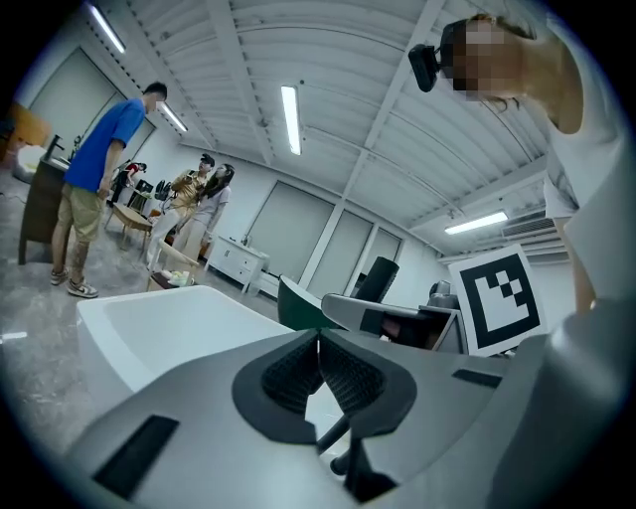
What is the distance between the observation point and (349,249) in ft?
11.045

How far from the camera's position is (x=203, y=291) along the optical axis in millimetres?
749

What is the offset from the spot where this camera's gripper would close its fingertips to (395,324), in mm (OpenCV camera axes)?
(57, 5, 1)

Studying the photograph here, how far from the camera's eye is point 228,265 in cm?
262.3

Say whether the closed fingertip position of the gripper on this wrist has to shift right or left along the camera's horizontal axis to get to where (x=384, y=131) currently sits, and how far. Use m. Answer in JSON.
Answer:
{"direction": "right", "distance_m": 0.863}

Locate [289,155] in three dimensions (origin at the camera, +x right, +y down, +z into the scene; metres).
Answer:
(-0.584, -2.151, 2.858)

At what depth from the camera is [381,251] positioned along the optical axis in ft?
11.143

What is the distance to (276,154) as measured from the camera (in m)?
2.970

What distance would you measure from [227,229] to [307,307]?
9.199 feet

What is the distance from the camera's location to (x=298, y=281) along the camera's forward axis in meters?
3.215

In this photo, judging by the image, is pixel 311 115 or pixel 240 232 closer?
pixel 311 115

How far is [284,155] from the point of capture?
2902 mm

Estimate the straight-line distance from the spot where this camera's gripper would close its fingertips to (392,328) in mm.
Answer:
56

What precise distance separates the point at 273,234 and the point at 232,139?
2.658m

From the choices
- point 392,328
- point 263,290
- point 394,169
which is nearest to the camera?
point 392,328

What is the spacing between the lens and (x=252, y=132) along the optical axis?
8.034 ft

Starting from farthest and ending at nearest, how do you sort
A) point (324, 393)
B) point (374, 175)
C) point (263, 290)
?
1. point (263, 290)
2. point (374, 175)
3. point (324, 393)

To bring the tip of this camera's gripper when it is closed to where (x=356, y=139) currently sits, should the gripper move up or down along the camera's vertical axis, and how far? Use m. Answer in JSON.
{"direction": "up", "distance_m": 1.763}

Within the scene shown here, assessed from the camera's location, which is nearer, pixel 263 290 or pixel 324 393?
pixel 324 393

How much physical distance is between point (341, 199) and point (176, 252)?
3.331 metres

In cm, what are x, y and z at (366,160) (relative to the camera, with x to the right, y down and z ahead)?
(80.9, -155.9, 216.0)

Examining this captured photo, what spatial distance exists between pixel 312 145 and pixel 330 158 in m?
0.401

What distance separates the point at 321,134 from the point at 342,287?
2987 mm

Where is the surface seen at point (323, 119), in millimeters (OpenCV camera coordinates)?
(95, -1949, 1721)

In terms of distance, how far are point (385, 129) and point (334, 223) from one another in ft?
6.939

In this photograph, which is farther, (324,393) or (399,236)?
(399,236)

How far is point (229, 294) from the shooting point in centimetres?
220.8
